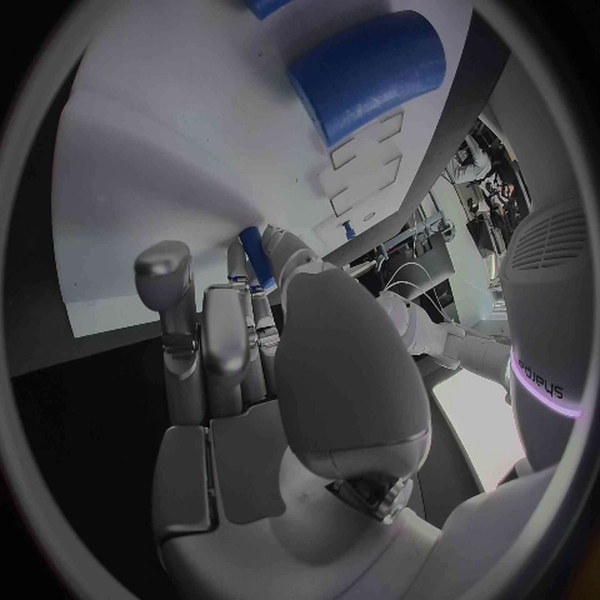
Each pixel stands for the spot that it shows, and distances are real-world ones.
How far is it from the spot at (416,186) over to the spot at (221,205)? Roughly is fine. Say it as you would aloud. thirty-two centimetres
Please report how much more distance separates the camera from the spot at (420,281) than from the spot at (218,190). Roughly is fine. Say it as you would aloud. one hundred nineteen centimetres
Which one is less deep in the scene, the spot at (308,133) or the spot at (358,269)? the spot at (308,133)
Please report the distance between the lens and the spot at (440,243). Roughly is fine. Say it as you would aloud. one hundred fifteen centimetres
